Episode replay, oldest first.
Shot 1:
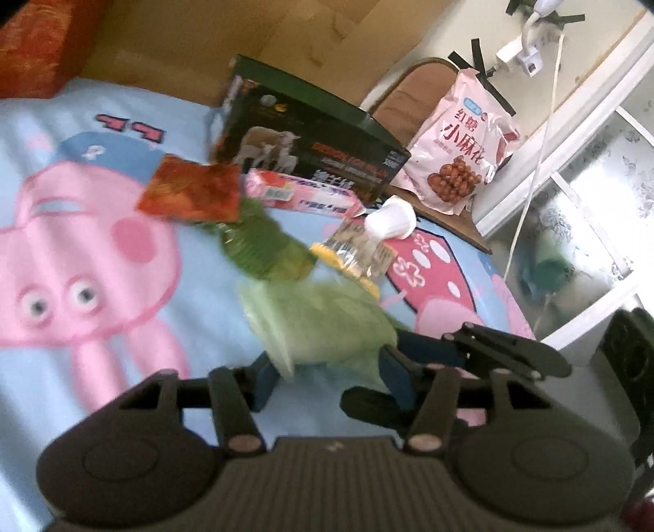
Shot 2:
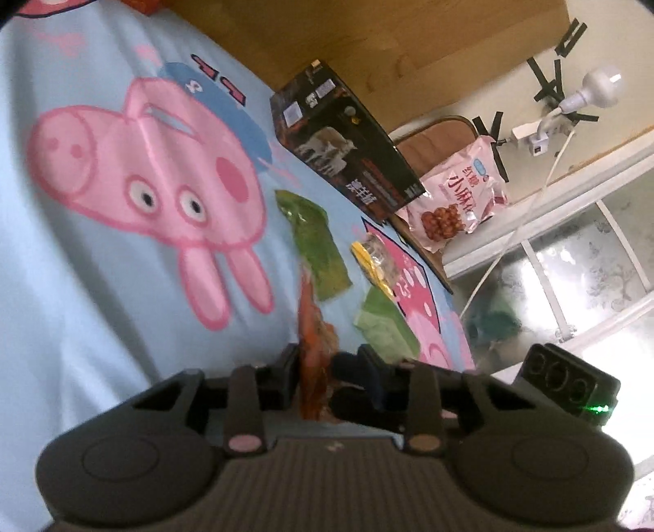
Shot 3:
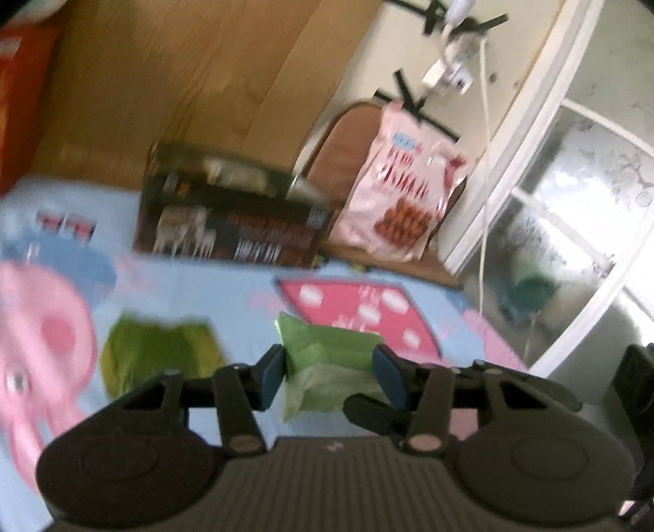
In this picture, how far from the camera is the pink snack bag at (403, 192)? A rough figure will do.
0.44 metres
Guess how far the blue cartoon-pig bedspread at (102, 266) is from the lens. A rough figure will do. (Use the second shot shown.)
0.09 metres
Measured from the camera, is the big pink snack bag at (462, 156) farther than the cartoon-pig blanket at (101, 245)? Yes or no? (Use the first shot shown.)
yes
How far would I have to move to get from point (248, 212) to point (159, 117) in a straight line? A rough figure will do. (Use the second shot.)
0.09 metres
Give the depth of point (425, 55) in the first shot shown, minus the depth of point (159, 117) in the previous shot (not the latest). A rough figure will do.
0.22 metres
